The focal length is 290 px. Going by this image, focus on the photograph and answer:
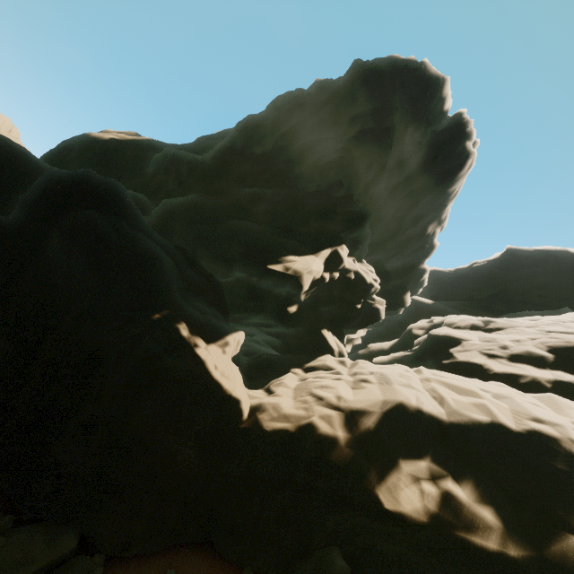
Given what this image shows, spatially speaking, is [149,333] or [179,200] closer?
[149,333]

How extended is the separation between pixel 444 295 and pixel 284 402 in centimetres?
4835

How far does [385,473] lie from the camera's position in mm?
7531

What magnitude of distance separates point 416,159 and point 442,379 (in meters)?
19.5

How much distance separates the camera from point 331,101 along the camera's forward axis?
1936 cm

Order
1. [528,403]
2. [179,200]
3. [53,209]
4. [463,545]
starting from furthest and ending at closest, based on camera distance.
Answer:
[179,200]
[528,403]
[53,209]
[463,545]

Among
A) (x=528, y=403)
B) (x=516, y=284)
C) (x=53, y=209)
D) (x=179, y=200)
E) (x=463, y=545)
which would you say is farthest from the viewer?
(x=516, y=284)

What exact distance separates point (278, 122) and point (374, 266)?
15973 mm

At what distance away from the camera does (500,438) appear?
340 inches

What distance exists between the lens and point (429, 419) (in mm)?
8914

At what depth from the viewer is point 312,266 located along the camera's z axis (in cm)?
1189

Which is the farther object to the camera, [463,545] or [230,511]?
[230,511]

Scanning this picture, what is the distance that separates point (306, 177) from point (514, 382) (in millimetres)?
15637

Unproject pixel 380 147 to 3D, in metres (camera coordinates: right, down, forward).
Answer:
(6.31, -9.38, 19.31)

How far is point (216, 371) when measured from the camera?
29.2 feet

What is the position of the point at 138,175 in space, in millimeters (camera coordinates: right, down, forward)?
(-12962, -9751, 25062)

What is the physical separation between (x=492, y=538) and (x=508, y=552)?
300mm

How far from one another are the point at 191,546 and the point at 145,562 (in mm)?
1183

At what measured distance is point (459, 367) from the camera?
14523 mm

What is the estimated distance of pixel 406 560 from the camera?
24.1 ft

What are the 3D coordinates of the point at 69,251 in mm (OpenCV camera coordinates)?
(-5642, -919, 7445)

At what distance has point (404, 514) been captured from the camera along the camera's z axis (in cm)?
678
